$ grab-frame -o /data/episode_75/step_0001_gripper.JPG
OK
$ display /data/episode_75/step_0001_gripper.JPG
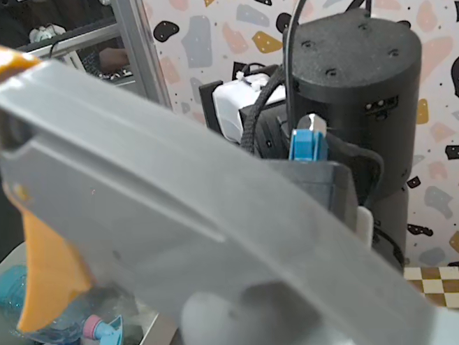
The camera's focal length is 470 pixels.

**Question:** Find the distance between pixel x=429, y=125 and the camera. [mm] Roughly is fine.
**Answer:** 651 mm

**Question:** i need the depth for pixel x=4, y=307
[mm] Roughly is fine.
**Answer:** 751 mm

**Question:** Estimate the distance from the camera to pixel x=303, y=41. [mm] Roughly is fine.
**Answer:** 206 mm

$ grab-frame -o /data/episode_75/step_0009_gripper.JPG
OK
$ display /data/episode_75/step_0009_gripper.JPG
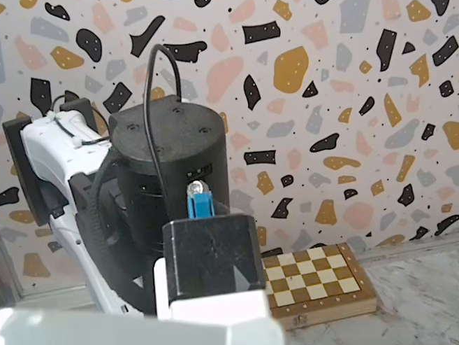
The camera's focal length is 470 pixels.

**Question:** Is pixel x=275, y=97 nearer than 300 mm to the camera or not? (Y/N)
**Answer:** N

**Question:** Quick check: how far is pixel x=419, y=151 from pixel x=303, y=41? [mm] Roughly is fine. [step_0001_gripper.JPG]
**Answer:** 525 mm

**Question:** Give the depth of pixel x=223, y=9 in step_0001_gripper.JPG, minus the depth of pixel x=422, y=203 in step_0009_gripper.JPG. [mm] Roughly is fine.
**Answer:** -213 mm

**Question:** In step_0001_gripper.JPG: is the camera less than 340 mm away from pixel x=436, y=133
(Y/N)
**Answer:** N

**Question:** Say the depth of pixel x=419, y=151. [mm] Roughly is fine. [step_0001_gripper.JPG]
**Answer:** 672 mm

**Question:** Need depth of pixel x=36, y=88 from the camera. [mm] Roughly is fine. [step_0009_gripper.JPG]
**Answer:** 636 mm

